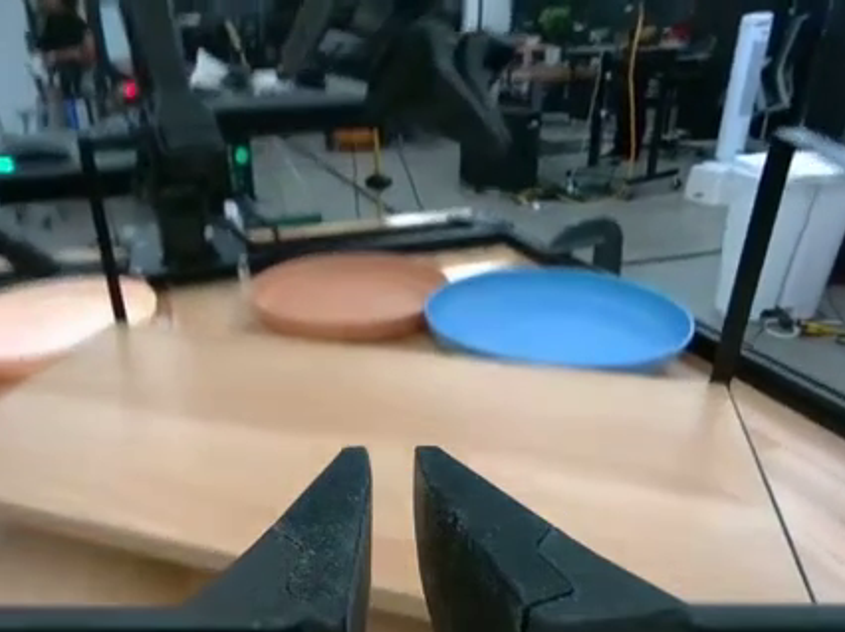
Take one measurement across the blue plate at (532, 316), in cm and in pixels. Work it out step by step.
Physical span ≈ 19.7 cm
Opposite edges: (427, 306), (692, 327)
Apparent span = √((692 − 427)² + (327 − 306)²) = 266 px
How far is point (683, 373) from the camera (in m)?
0.457
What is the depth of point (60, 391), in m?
0.388
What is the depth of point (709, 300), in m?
2.517
